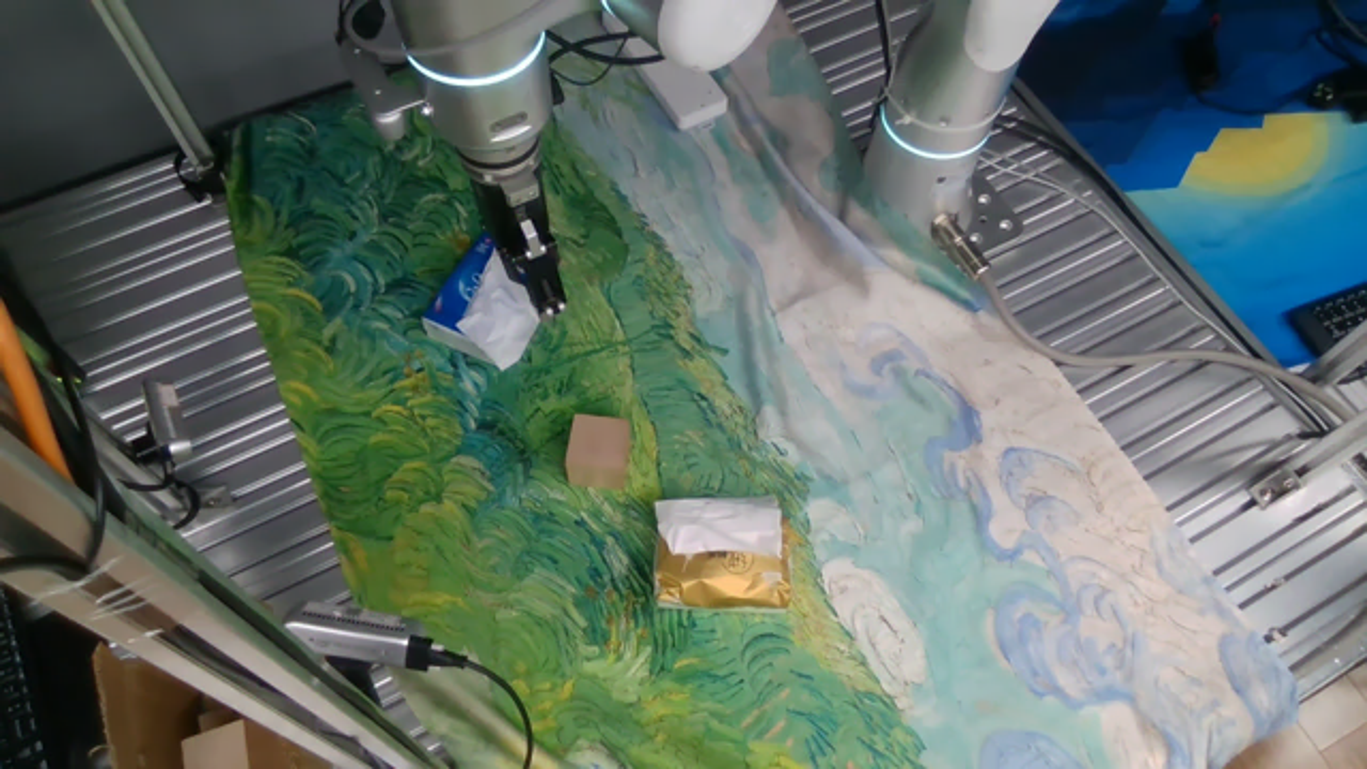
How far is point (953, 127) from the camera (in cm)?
103.8
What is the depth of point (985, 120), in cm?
104.3
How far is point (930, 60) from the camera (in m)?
0.986
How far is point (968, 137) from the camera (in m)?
1.057
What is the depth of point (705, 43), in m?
0.633
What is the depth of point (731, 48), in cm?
65.5
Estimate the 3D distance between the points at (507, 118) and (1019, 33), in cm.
51.5
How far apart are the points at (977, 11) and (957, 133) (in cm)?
17.2
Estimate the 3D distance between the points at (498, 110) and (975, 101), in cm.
53.2
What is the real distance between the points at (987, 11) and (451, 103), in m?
0.494
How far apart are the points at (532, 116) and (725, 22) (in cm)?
17.9
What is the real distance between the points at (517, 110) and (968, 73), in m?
0.487
